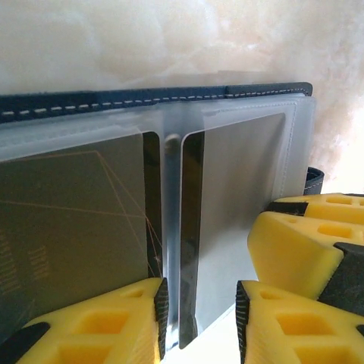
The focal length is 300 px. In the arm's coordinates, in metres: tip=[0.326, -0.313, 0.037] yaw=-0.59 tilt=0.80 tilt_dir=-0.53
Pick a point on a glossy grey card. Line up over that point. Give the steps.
Glossy grey card: pixel (239, 190)
Where the gripper would land: (181, 278)
Error right in the picture: about 0.027 m
Error up in the picture: about 0.024 m
Picture right, in the arm's axes = (cos(yaw), sin(yaw)) = (cos(-0.59), sin(-0.59)) = (0.831, -0.556)
Picture up, in the arm's axes = (-sin(yaw), cos(yaw)) = (0.556, 0.831)
Move = error right * picture right + error up * picture up = 0.027 * (0.831, -0.556) + 0.024 * (0.556, 0.831) = (0.036, 0.005) m
New position = tip + move = (0.326, -0.313) + (0.036, 0.005) = (0.362, -0.308) m
Distance to move = sqrt(0.036^2 + 0.005^2) = 0.036 m
Already lined up (within 0.02 m)? 0.036 >= 0.02, so no
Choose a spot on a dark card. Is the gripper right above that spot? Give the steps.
Dark card: pixel (54, 220)
Where the gripper would land: (181, 278)
Error right in the picture: about -0.036 m
Error up in the picture: about 0.037 m
Picture right, in the arm's axes = (cos(yaw), sin(yaw)) = (cos(-0.59), sin(-0.59)) = (0.831, -0.556)
Picture up, in the arm's axes = (-sin(yaw), cos(yaw)) = (0.556, 0.831)
Move = error right * picture right + error up * picture up = -0.036 * (0.831, -0.556) + 0.037 * (0.556, 0.831) = (-0.009, 0.051) m
New position = tip + move = (0.326, -0.313) + (-0.009, 0.051) = (0.317, -0.262) m
Distance to move = sqrt((-0.009)^2 + 0.051^2) = 0.052 m
Lined up (within 0.02 m)? 0.052 >= 0.02, so no
